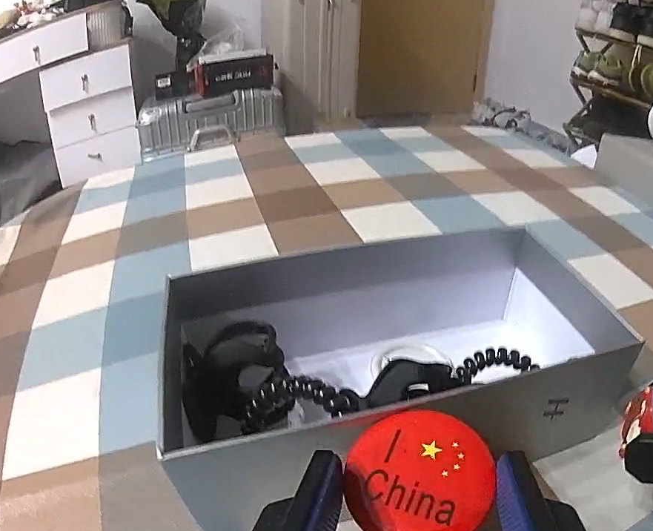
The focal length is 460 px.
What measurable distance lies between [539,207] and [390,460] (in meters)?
0.36

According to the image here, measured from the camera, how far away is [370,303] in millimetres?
227

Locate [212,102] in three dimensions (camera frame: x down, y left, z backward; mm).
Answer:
(-512, 368, -1339)

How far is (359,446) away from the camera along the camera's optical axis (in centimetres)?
11.9

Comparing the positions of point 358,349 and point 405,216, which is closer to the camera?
point 358,349

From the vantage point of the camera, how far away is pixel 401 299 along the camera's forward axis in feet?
0.76

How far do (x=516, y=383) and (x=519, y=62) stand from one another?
7.698ft

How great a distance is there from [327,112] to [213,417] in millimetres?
1637

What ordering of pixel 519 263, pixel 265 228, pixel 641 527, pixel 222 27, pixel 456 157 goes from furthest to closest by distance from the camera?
pixel 222 27 → pixel 456 157 → pixel 265 228 → pixel 519 263 → pixel 641 527

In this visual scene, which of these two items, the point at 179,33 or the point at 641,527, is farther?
the point at 179,33

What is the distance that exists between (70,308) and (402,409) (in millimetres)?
264

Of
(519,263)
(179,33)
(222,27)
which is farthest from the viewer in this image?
(222,27)

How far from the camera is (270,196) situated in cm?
41.9

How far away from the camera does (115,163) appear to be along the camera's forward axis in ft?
5.10

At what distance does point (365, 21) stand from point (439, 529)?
227.7 centimetres

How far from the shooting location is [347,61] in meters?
1.59

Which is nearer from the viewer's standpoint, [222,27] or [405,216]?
[405,216]

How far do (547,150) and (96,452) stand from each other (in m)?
0.61

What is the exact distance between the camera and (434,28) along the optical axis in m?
2.10

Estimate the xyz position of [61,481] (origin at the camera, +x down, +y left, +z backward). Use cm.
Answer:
(9.2, 13.3, -17.5)

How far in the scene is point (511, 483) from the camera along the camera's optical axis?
9.0cm

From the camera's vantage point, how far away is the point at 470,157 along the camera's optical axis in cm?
51.5

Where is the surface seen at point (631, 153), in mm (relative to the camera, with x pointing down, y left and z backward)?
(-152, -349, -445)
